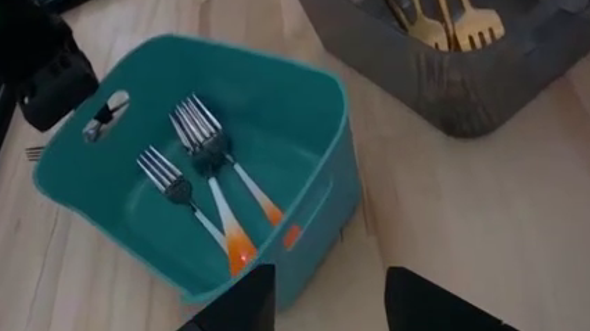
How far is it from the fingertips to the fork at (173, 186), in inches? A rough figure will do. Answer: About 10 inches
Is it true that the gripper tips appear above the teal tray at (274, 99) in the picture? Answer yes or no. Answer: No
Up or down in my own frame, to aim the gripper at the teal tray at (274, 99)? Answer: Up
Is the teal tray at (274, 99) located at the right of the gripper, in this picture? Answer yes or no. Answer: No
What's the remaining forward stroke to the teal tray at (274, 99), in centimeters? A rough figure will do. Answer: About 21 centimeters
